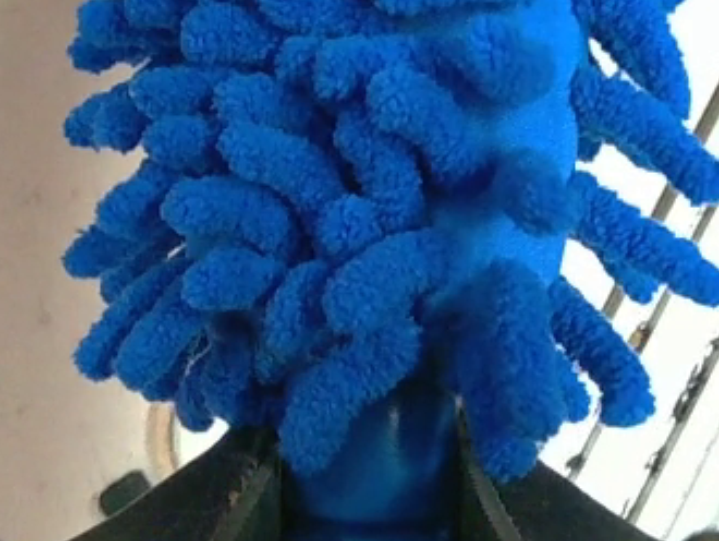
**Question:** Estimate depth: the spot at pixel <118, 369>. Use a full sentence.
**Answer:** The distance from the camera to the spot at pixel <118, 369> is 4.5 inches.

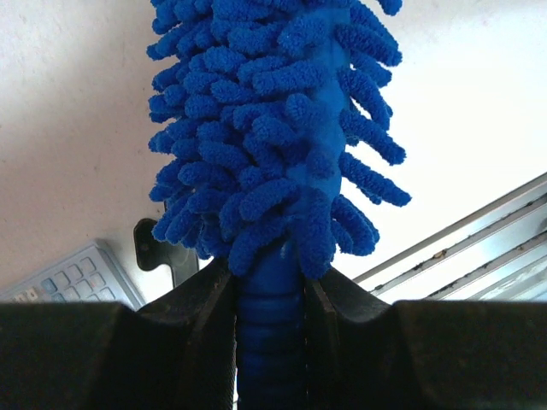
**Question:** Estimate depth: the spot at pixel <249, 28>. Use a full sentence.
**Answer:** The distance from the camera to the spot at pixel <249, 28> is 4.1 inches.

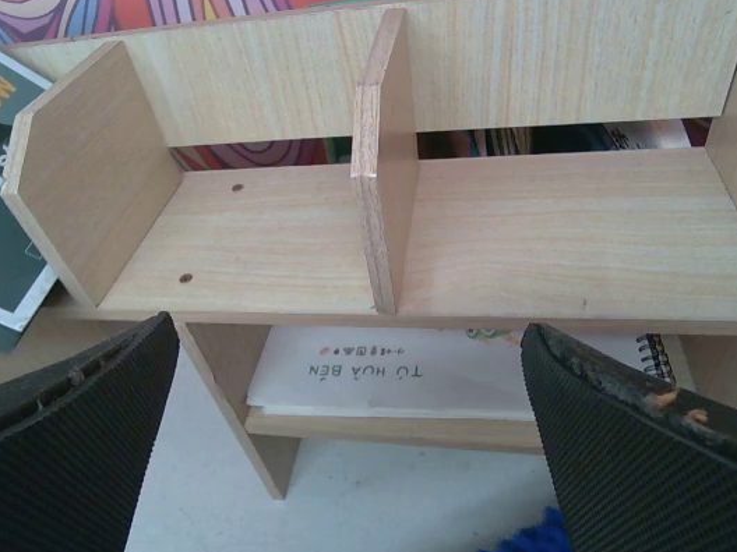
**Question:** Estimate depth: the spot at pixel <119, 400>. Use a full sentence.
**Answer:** The distance from the camera to the spot at pixel <119, 400> is 4.4 inches.

